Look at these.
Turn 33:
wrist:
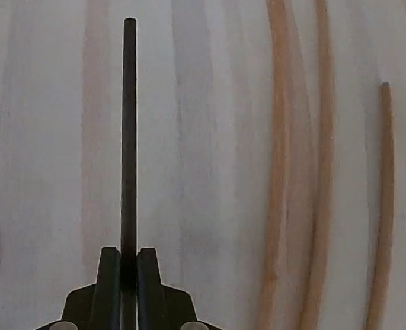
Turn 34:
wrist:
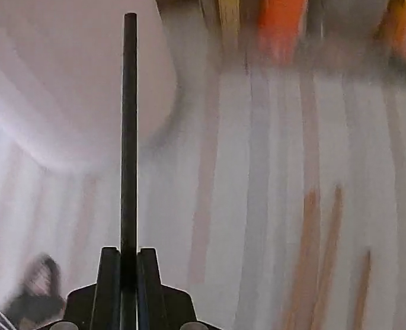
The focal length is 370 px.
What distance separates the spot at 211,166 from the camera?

approx. 0.32 m

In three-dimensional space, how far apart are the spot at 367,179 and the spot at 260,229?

approx. 0.11 m

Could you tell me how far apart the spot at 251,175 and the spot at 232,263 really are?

approx. 0.08 m

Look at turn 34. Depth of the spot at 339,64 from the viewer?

approx. 0.33 m

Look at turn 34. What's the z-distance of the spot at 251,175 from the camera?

approx. 0.32 m

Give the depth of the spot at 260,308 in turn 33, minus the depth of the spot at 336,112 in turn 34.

-0.16 m

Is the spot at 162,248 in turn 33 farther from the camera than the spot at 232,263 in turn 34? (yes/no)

no

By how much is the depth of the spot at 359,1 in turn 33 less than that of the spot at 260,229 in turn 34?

0.13 m

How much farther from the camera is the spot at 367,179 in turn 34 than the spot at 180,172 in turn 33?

0.15 m

